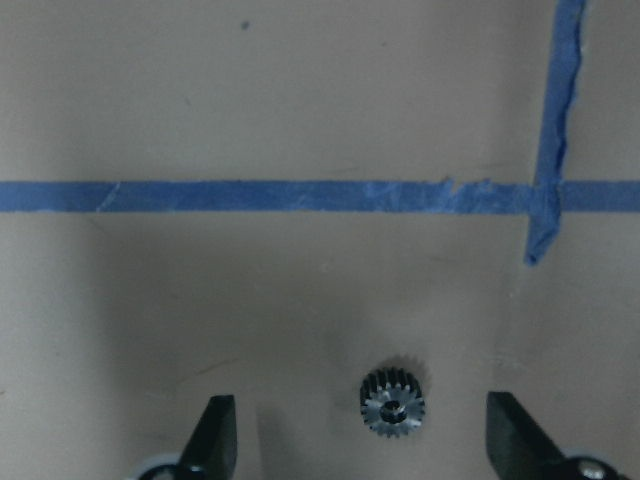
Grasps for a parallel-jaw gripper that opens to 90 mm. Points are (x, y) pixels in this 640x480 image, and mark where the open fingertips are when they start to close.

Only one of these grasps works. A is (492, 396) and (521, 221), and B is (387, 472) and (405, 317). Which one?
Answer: B

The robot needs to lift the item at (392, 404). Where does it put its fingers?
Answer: [[329, 408], [453, 388]]

